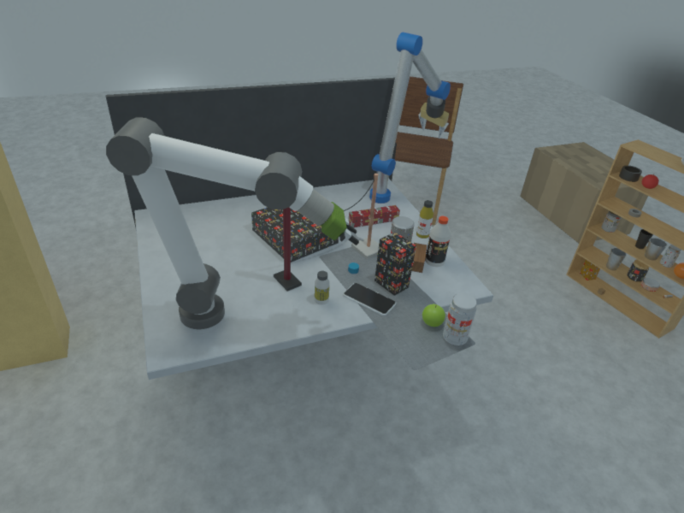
(1) Can you measure the bottle at pixel [425, 220] to point [605, 463], in feet? Round it. Tell me briefly.
Solution: As the crow flies, the bottle at pixel [425, 220] to point [605, 463] is 4 feet.
(2) In this picture, how far from the camera is point [374, 235], in feet? Round it. Tell me briefly.
Solution: In camera coordinates, point [374, 235] has a depth of 6 feet.
(3) If I drew a straight line from point [453, 404] to the jar at pixel [460, 319], how long would it be, in feet? Round it. Tell me briefly.
Solution: The 3D distance between point [453, 404] and the jar at pixel [460, 319] comes to 4 feet.
(4) At what distance from the camera does the box at pixel [394, 262] appear, in feet? Round it. Tell me briefly.
Solution: The camera is separated from the box at pixel [394, 262] by 5 feet.
(5) is point [368, 250] closer than 3 feet to the camera
Write 1 for yes and 0 for no.
Solution: 0
(6) depth of the bottle at pixel [425, 220]
(in feet) Round it. Tell me briefly.
Solution: Seen from the camera, the bottle at pixel [425, 220] lies at a depth of 6 feet.
